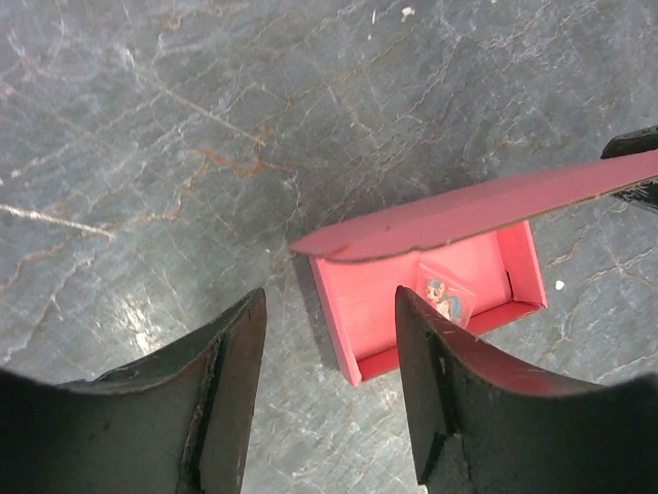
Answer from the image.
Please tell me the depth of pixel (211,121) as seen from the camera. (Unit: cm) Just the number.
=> 21.0
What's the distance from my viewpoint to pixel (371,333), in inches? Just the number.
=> 9.0
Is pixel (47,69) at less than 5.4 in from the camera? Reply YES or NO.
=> NO
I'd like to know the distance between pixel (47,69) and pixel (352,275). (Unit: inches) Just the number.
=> 7.1
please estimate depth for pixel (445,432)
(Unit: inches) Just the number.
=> 3.3
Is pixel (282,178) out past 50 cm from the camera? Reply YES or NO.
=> NO
